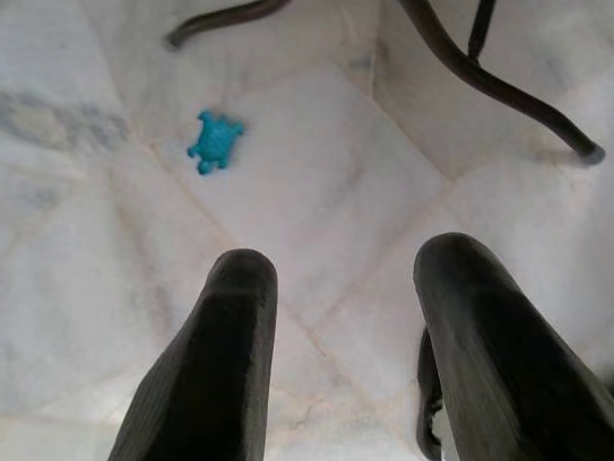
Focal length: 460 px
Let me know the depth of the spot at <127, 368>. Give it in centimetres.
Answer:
About 71.2 centimetres.
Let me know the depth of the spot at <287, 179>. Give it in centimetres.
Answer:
About 69.7 centimetres.
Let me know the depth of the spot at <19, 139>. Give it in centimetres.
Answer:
About 78.3 centimetres.
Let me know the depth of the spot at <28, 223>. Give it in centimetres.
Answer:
About 75.9 centimetres.
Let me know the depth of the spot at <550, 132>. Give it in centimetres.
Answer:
About 65.1 centimetres.
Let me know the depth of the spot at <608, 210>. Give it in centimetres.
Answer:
About 63.0 centimetres.
